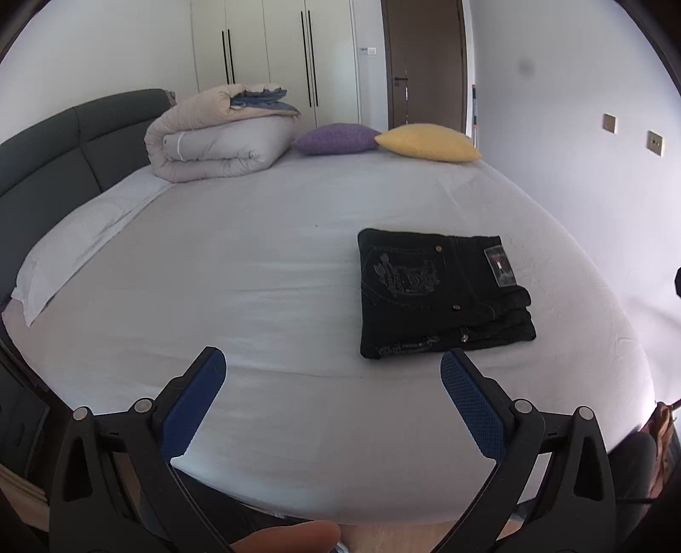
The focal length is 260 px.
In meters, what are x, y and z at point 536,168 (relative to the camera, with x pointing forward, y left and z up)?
(1.528, -1.588, 0.847)

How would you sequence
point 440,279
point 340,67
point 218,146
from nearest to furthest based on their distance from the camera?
point 440,279 → point 218,146 → point 340,67

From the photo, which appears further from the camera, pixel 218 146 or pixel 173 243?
pixel 218 146

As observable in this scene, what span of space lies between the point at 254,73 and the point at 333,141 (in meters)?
2.12

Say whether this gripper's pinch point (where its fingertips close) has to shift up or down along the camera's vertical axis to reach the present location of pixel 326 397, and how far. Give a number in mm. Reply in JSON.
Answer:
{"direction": "down", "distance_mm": 80}

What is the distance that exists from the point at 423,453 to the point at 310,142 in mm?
1157

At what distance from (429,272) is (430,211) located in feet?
0.80

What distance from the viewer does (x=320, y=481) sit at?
16.5cm

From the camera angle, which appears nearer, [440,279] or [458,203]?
[440,279]

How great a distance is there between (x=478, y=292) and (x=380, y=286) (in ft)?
0.42

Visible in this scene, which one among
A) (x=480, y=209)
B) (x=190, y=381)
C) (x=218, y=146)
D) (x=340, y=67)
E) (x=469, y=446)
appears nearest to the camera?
(x=190, y=381)

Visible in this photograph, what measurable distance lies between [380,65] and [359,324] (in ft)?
10.87

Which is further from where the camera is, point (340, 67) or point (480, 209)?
point (340, 67)

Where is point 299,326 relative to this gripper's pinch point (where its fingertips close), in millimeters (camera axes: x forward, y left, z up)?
(175, 42, -25)

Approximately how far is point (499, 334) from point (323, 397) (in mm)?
203

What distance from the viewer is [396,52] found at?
7.383 ft

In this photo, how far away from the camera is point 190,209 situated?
27.25 inches

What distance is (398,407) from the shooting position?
214 mm

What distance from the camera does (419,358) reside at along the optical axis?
25.4cm

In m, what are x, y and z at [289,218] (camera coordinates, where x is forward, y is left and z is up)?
(0.548, 0.099, 0.122)

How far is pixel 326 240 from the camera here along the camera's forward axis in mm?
455

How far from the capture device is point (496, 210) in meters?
0.52

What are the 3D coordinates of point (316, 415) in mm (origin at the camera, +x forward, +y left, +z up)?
(215, 18, -127)

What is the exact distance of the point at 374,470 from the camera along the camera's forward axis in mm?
169

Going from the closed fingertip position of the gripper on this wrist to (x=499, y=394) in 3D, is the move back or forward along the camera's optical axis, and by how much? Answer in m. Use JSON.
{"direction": "back", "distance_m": 0.061}

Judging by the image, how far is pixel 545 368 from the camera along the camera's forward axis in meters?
0.21

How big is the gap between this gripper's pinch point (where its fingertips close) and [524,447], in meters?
0.10
